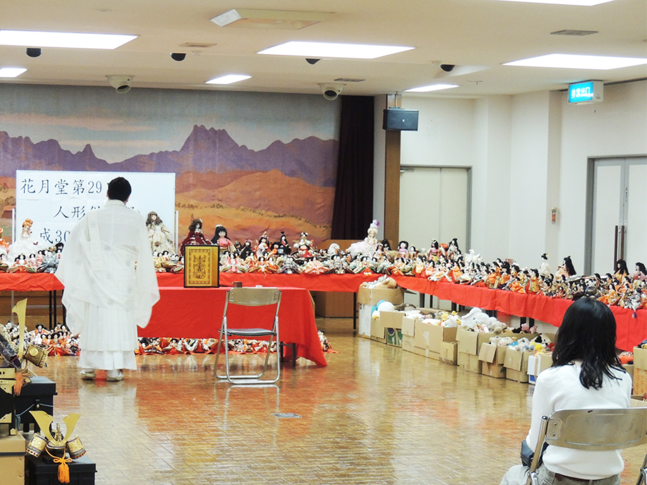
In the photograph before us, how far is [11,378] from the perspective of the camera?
3721 millimetres

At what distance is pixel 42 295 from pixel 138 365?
16.0 ft

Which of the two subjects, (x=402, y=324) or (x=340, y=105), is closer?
(x=402, y=324)

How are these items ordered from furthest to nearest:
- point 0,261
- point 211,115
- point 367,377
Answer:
point 211,115 → point 0,261 → point 367,377

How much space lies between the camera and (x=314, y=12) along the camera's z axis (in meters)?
6.58

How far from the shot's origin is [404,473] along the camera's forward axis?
16.5ft

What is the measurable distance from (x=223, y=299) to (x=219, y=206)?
5.92 meters

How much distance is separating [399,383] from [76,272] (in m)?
2.85

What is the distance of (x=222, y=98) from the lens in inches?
555

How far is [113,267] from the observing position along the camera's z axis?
24.9ft

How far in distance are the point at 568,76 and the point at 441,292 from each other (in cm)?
326

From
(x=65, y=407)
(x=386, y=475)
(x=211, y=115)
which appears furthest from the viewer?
(x=211, y=115)

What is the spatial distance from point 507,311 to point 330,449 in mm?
3707

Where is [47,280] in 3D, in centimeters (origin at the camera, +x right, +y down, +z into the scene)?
(-288, 39, 964)

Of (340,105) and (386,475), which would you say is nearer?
(386,475)

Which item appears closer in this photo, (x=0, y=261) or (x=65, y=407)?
(x=65, y=407)

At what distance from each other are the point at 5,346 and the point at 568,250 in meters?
10.1

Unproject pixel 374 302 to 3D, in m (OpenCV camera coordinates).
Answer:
(0.59, 0.69, 10.65)

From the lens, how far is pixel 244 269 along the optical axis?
10289 mm

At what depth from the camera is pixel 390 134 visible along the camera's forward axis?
45.8 ft

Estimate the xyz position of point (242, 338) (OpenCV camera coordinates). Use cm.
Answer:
(-81, 96, 926)

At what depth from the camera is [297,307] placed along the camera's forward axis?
8.44 meters

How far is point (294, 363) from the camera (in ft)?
28.2
